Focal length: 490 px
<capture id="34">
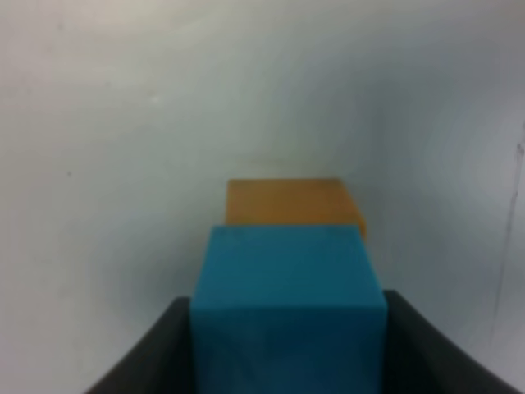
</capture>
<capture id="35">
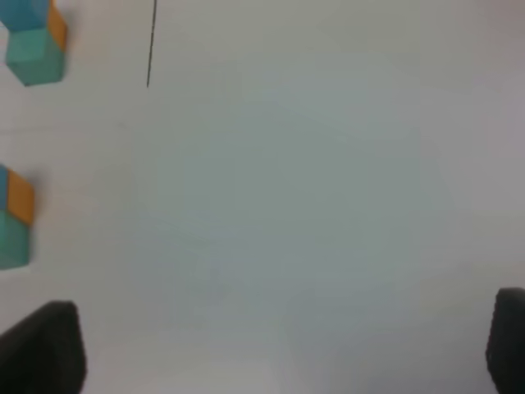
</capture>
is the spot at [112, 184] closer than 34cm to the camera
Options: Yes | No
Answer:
No
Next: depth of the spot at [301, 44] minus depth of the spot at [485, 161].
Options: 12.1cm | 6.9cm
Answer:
6.9cm
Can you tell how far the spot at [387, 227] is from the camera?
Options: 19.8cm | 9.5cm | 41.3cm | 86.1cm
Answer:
41.3cm
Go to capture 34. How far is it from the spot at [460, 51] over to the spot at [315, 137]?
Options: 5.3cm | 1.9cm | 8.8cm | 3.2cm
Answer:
5.3cm
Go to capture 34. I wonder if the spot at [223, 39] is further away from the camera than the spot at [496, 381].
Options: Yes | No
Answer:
Yes
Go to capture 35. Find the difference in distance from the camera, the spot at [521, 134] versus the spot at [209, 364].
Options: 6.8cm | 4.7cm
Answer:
6.8cm
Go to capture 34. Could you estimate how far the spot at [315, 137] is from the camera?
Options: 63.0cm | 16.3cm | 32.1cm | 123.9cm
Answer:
16.3cm
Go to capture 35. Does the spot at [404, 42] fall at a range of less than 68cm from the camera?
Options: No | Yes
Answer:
Yes
